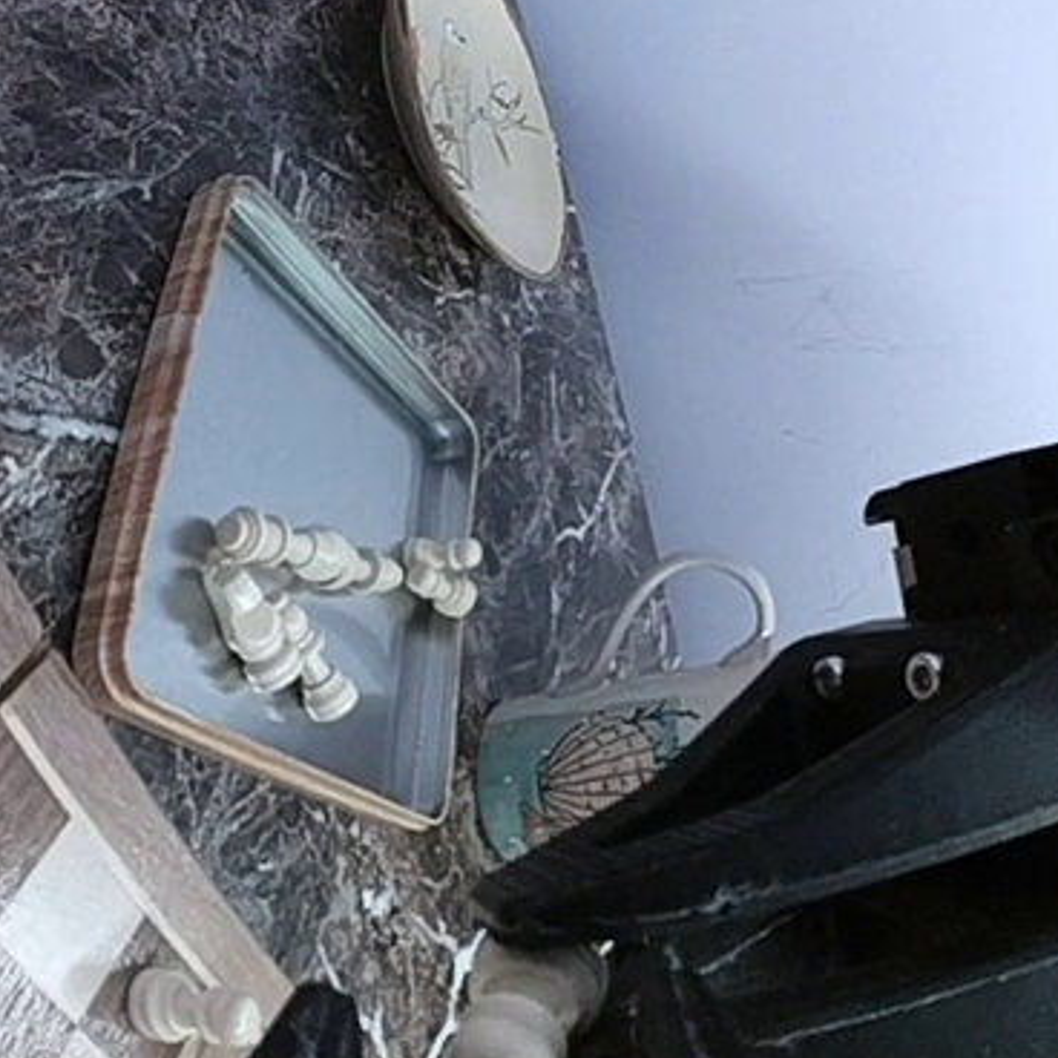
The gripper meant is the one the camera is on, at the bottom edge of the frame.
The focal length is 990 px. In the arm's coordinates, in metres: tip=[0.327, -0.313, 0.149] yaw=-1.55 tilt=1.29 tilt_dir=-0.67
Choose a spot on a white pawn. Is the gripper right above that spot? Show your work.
White pawn: pixel (533, 996)
Going straight down, the gripper lands at: (502, 1017)
Error right in the picture ≈ 0.000 m
Error up in the picture ≈ 0.002 m
Picture right, in the arm's axes = (cos(yaw), sin(yaw)) = (cos(-1.55), sin(-1.55)) = (0.021, -1.000)
Picture up, in the arm's axes = (-sin(yaw), cos(yaw)) = (1.000, 0.021)
Move = error right × picture right + error up × picture up = 0.000 × (0.021, -1.000) + 0.002 × (1.000, 0.021) = (0.002, 0.000) m
New position = tip + move = (0.327, -0.313) + (0.002, 0.000) = (0.329, -0.313) m
Length of the move = √(0.002² + 0.000²) = 0.002 m
Lined up (within 0.02 m)? 0.002 < 0.02, so yes
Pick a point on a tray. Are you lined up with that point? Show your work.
Tray: pixel (283, 403)
Going straight down, the gripper lands at: (502, 1017)
Error right in the picture ≈ 0.126 m, ignoring height (the point only appears left of the landing spot because of the viewpoint)
Error up in the picture ≈ 0.167 m
Picture right, in the arm's axes = (cos(yaw), sin(yaw)) = (cos(-1.55), sin(-1.55)) = (0.021, -1.000)
Picture up, in the arm's axes = (-sin(yaw), cos(yaw)) = (1.000, 0.021)
Move = error right × picture right + error up × picture up = 0.126 × (0.021, -1.000) + 0.167 × (1.000, 0.021) = (0.170, -0.122) m
New position = tip + move = (0.327, -0.313) + (0.170, -0.122) = (0.497, -0.435) m
Length of the move = √(0.170² + (-0.122)²) = 0.209 m
Lined up (within 0.02 m)? 0.209 ≥ 0.02, so no
